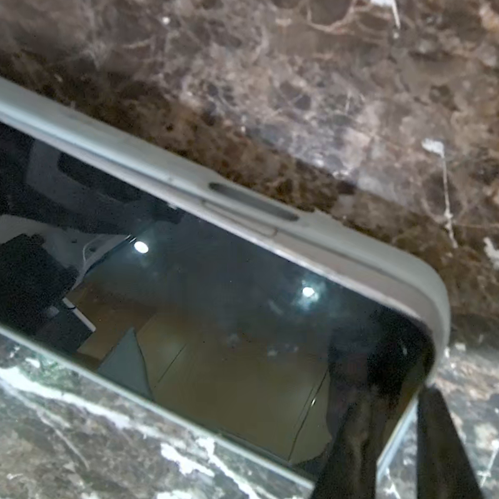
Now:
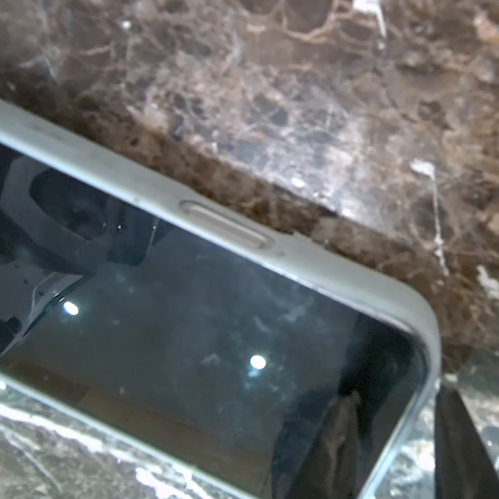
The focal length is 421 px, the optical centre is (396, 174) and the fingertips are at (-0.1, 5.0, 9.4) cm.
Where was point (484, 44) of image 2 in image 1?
[488, 32]
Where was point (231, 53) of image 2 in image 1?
[260, 44]
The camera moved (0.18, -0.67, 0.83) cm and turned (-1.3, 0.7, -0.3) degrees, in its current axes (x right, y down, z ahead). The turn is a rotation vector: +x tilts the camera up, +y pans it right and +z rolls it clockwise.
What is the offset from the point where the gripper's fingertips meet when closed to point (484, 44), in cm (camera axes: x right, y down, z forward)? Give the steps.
Match in image 1: (488, 32)
Lens distortion: small
Without the rotation = (488, 32) rotated by (1.3, -0.7, 0.3) degrees = (484, 22)
Parallax in y = 22 - 44 = -22 px
Pixels from centre = 22 - 174 = -152 px
Depth = (focal length · move down - pixels from centre · move ahead) / parallax = (421 · (-0.67) - (-152) · 0.83) / (-22) = (-282.07 - (-126.16)) / (-22) = -155.91 / (-22) = 7.1 cm
Right of the camera = (x - centre x) · depth / focal length = (484 - 396) · 7.1 / 421 = 1.5 cm
Down from the camera = (y - centre y) · depth / focal length = (44 - 174) · 7.1 / 421 = -2.2 cm
Offset = (right, down, depth) - fingertips = (1.5, -2.2, 7.1) - (-0.1, 5.0, 9.4) = (1.6, -7.2, -2.3) cm
Between the fingers? no
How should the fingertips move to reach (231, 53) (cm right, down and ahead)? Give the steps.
Match in image 1: (260, 44)
Lens distortion: small
Without the rotation = (260, 44) rotated by (1.3, -0.7, 0.3) degrees = (254, 32)
Parallax in x = 254 - 231 = 23 px
Pixels from centre = 254 - 396 = -142 px
Depth = (focal length · move right - pixels from centre · move ahead) / parallax = (421 · 0.18 - (-142) · 0.83) / 23 = (75.78 - (-117.86)) / 23 = 193.64 / 23 = 8.4 cm
Right of the camera = (x - centre x) · depth / focal length = (231 - 396) · 8.4 / 421 = -3.3 cm
Down from the camera = (y - centre y) · depth / focal length = (53 - 174) · 8.4 / 421 = -2.4 cm
Offset = (right, down, depth) - fingertips = (-3.3, -2.4, 8.4) - (-0.1, 5.0, 9.4) = (-3.2, -7.4, -1.0) cm
Between the fingers? no
